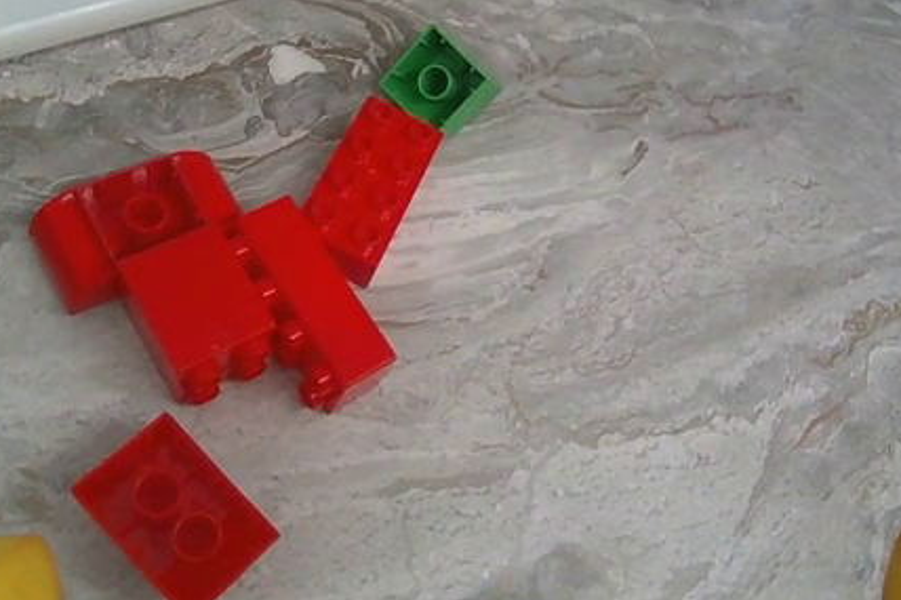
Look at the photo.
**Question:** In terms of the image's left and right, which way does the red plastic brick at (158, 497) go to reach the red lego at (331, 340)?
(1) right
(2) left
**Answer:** 1

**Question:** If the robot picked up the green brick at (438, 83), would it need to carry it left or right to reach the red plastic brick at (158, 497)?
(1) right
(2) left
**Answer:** 2

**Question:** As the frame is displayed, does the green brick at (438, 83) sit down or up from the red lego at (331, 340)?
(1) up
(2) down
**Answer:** 1

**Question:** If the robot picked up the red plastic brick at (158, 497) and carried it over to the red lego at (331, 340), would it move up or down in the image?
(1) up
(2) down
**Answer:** 1

